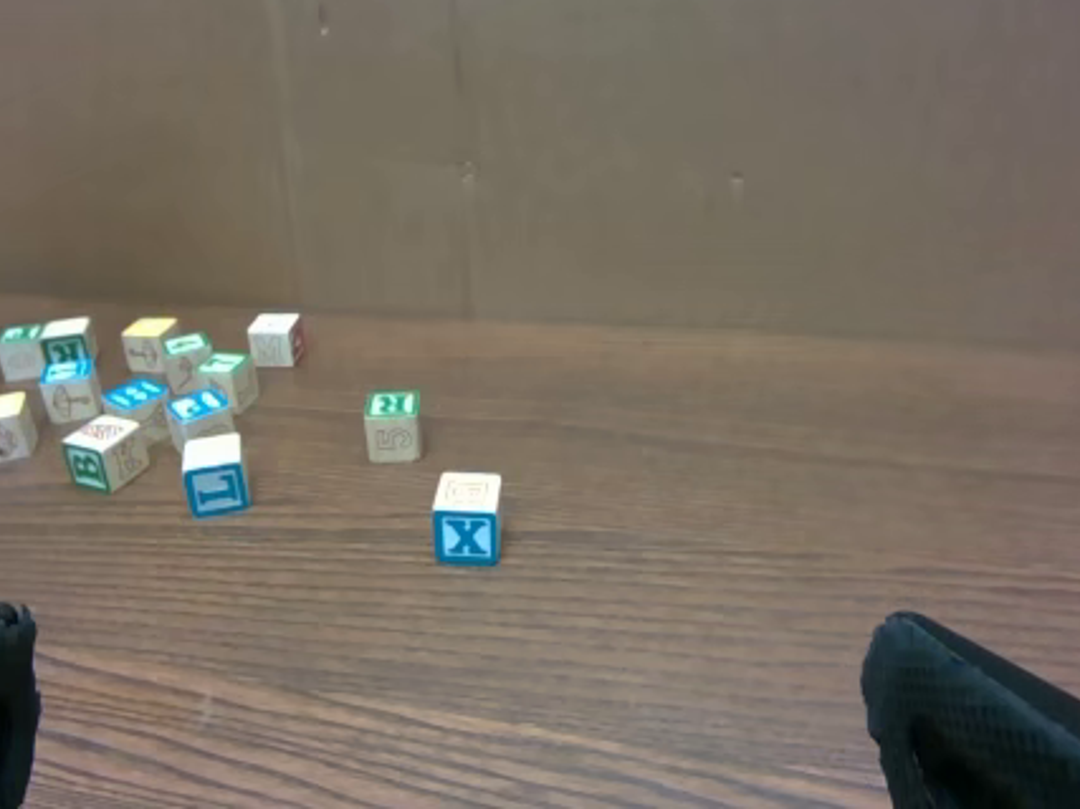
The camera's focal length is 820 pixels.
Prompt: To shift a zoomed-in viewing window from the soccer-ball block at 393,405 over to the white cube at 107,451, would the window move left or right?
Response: left

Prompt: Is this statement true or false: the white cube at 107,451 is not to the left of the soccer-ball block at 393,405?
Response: false

